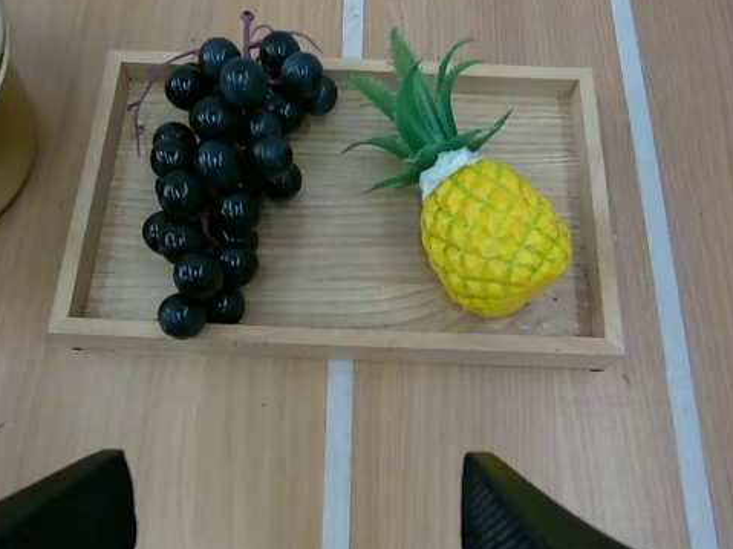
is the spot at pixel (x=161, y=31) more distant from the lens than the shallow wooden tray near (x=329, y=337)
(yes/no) Yes.
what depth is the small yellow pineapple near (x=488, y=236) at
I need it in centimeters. 24.5
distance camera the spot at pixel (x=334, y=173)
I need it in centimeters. 31.8
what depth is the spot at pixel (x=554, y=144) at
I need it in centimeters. 32.6
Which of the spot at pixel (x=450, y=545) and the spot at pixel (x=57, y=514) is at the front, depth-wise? spot at pixel (x=57, y=514)
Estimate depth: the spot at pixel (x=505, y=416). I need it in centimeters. 27.8
